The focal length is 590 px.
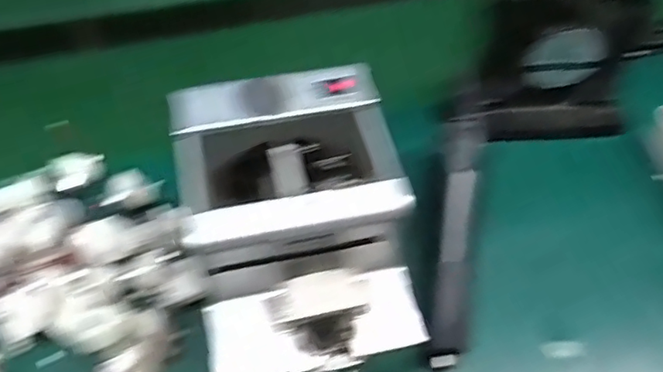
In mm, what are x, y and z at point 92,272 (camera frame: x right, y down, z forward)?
(-177, 64, 440)

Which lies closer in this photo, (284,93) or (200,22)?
(284,93)

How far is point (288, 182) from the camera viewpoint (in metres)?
0.371

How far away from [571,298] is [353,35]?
35.7cm

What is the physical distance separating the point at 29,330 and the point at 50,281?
1.44 inches

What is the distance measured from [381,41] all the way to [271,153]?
1.039 ft

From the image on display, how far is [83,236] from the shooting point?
1.428 feet

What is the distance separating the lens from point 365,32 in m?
0.657

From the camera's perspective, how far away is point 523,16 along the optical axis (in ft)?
1.687

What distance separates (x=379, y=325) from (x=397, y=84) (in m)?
0.347

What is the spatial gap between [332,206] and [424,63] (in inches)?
12.40

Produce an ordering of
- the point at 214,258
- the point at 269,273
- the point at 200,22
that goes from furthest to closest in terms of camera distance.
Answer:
the point at 200,22, the point at 269,273, the point at 214,258

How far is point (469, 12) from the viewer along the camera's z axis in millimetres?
559

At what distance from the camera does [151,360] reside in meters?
0.410

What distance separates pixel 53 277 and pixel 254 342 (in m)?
0.174

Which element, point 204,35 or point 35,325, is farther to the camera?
point 204,35

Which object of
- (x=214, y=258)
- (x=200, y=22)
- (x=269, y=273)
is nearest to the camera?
(x=214, y=258)

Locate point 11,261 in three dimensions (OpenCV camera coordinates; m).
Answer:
(-0.229, 0.054, 0.426)

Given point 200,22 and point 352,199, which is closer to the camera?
point 352,199

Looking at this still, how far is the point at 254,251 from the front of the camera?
0.345 metres

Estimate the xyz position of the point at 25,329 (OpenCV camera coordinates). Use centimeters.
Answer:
(-21.9, 10.3, 42.5)

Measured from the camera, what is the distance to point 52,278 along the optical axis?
43.3 cm

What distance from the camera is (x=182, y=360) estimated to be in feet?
1.382
